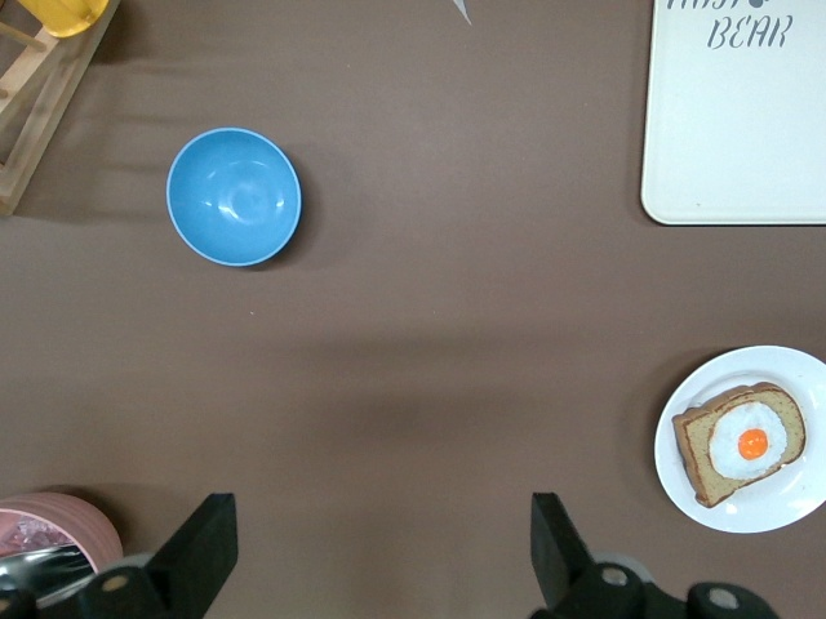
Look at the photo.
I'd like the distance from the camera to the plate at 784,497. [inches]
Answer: 22.5 inches
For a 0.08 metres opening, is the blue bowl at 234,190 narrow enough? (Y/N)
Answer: N
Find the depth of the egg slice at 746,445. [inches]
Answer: 21.7 inches
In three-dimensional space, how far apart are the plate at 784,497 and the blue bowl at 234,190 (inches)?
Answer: 28.0 inches
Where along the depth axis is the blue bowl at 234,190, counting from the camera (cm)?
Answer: 53.6 centimetres
